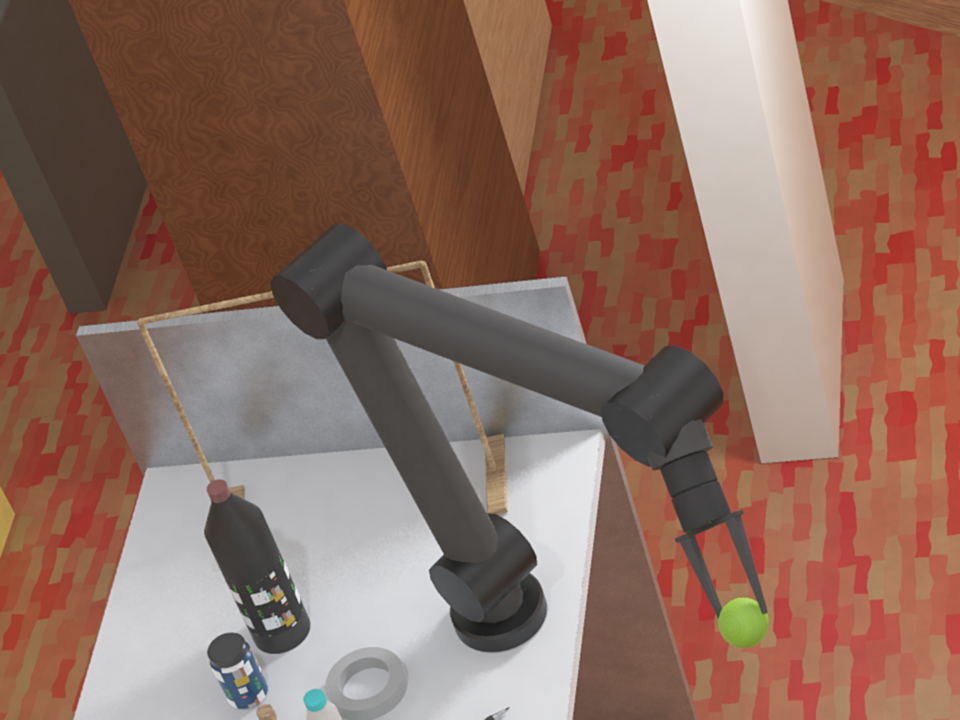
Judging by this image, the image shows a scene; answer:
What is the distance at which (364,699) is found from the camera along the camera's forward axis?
11.749ft

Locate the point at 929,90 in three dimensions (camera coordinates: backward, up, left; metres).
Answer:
(-5.522, 0.583, -0.972)

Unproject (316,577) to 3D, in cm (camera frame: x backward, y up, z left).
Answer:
(-381.1, -32.5, 24.4)

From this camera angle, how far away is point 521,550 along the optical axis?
3.563 m

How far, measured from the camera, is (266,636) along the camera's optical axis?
12.113 ft

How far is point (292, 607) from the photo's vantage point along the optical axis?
3.681 metres

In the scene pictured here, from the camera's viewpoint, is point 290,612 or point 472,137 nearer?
point 290,612

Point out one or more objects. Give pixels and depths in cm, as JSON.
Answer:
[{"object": "cylinder", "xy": [266, 712], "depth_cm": 361.1}, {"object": "bottle", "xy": [255, 571], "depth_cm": 360.1}]

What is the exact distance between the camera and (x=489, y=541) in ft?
11.608

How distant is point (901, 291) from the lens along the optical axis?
5.089 meters

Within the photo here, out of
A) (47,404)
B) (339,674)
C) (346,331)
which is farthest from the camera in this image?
(47,404)

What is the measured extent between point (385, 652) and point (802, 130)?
1.561 metres

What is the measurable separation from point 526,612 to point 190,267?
4.438 feet

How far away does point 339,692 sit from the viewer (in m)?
3.602

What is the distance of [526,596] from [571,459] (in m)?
0.302

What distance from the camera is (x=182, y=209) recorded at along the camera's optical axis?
460.3cm

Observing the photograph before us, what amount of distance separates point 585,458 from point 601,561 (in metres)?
0.309

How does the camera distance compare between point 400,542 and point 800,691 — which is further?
point 800,691
